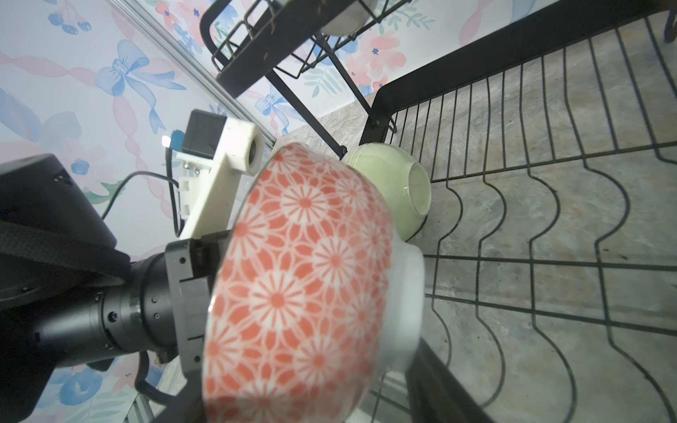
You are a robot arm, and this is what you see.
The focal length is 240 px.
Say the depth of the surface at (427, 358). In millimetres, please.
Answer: Depth: 76 millimetres.
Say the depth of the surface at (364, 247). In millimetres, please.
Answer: Depth: 70 millimetres.
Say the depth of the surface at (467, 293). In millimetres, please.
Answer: Depth: 223 millimetres.
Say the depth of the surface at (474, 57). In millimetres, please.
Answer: Depth: 295 millimetres.
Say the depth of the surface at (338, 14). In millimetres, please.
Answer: Depth: 112 millimetres.
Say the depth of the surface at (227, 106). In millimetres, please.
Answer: Depth: 735 millimetres.
